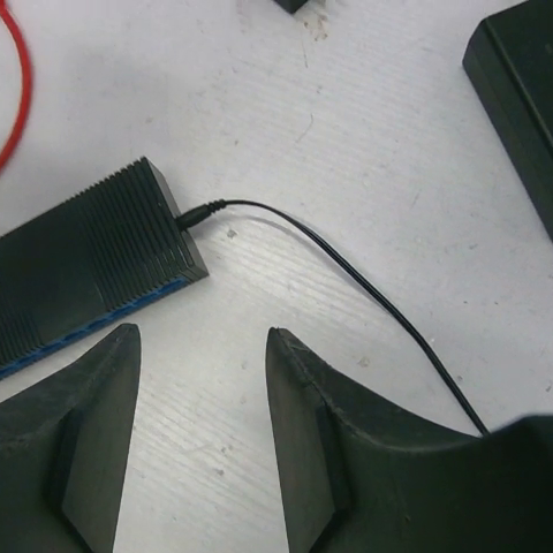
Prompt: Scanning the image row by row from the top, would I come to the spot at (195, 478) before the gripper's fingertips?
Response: No

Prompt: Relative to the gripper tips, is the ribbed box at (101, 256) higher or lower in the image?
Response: Higher

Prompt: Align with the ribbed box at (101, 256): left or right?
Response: Left

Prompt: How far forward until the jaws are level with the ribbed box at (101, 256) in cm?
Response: 8.8 centimetres

